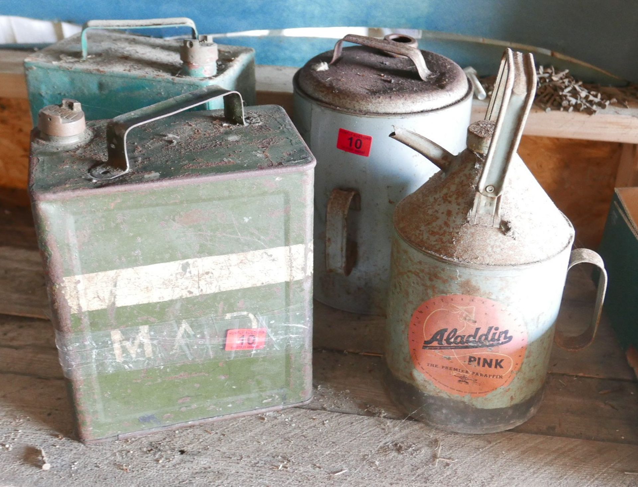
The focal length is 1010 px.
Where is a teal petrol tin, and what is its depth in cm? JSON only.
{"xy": [133, 69], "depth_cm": 107.6}
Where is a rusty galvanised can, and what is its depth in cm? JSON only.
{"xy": [481, 275], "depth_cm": 94.7}
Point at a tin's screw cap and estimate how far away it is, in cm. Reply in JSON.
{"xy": [62, 119], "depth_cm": 93.0}
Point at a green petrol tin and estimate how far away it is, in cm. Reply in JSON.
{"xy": [175, 262], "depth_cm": 93.0}
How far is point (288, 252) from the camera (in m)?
0.96
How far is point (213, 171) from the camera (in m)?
0.90
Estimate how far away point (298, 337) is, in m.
1.01
